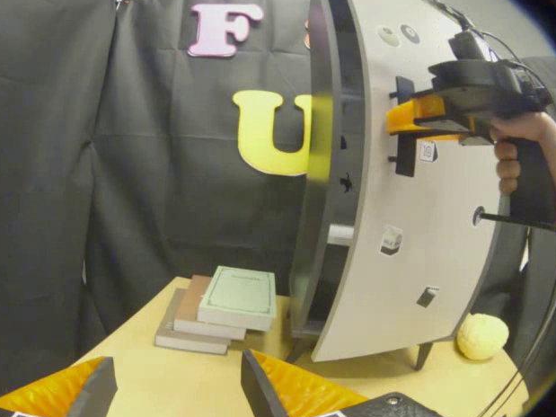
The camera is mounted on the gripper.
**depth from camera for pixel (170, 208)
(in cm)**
The camera is 92.9 cm from pixel (170, 208).

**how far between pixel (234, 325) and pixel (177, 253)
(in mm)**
Close to 482 mm.

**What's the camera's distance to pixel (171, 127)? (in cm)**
Close to 90.6 cm.

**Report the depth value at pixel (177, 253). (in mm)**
957 mm.

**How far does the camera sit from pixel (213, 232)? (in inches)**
Around 37.1 in.

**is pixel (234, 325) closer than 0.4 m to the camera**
No.

